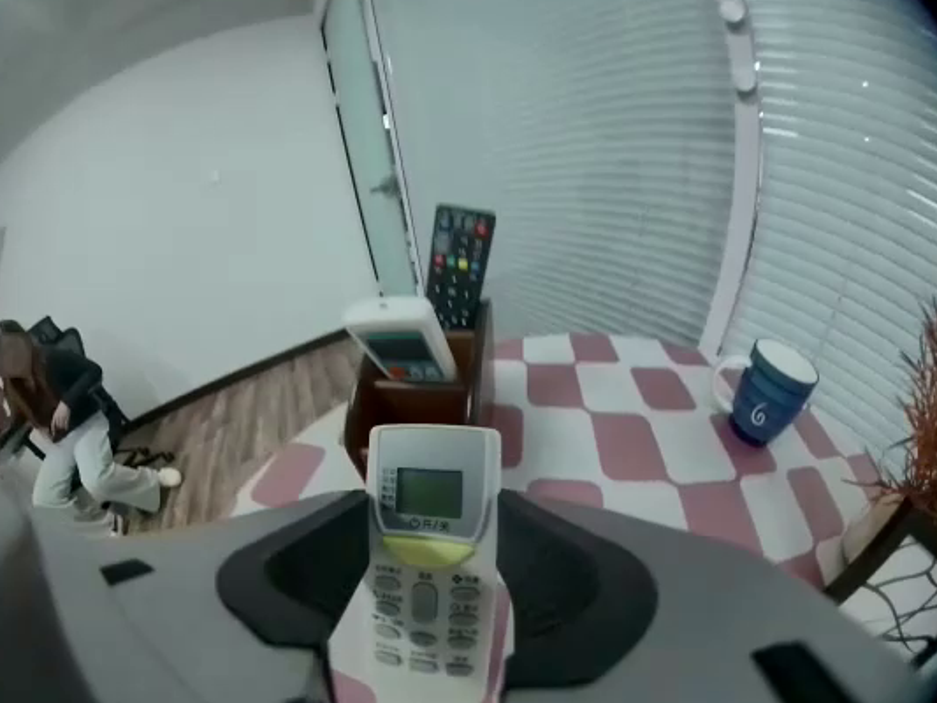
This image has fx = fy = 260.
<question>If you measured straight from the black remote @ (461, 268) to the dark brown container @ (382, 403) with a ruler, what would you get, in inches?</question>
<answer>Approximately 5.3 in.</answer>
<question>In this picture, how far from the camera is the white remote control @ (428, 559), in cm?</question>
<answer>Approximately 8.3 cm.</answer>
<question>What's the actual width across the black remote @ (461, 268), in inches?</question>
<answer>Approximately 1.8 in.</answer>
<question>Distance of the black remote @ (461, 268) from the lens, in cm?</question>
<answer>Approximately 21.1 cm.</answer>
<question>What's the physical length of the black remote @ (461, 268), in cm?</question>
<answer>Approximately 10.4 cm.</answer>
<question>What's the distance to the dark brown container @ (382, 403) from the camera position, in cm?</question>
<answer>Approximately 23.0 cm.</answer>
